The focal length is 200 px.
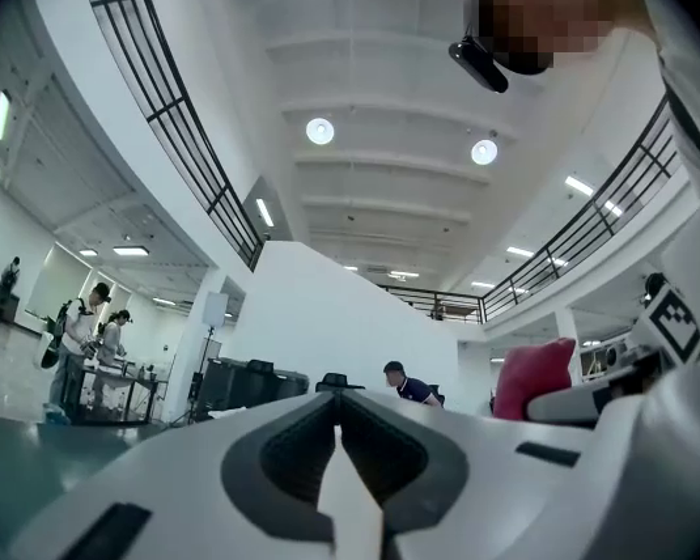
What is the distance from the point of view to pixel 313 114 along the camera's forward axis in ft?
13.118

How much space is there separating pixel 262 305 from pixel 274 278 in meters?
0.587

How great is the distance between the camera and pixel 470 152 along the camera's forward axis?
4.289 m

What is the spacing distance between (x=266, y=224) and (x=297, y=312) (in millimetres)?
3717

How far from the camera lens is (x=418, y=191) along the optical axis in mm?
5642

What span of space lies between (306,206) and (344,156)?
220.0cm

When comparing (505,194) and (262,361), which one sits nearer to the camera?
(262,361)

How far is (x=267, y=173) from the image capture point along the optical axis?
4.117 meters

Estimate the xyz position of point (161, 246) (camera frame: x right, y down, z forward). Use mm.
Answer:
(-3243, -641, 2594)

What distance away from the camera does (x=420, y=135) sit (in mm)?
4218

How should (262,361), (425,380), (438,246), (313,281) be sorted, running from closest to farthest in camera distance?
(262,361) < (425,380) < (313,281) < (438,246)

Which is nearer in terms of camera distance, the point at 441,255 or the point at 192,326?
the point at 192,326

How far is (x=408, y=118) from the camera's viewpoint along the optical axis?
12.774 feet

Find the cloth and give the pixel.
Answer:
(533, 377)

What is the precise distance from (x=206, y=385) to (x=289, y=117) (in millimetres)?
5811

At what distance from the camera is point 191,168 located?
207.5cm

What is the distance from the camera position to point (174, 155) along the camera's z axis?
1742 mm

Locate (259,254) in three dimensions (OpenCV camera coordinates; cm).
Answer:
(-197.2, -58.0, 408.2)
